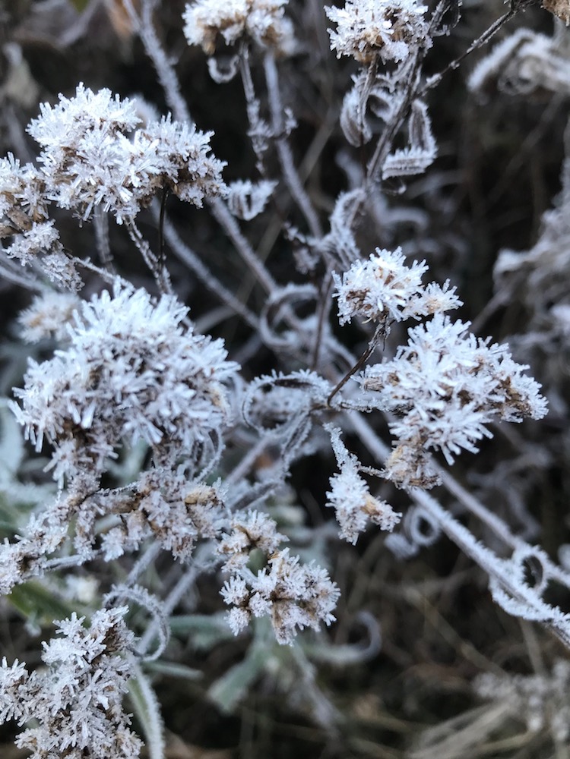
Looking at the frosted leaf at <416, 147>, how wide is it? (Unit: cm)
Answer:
0.9 centimetres
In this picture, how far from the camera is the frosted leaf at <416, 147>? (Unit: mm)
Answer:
224 millimetres
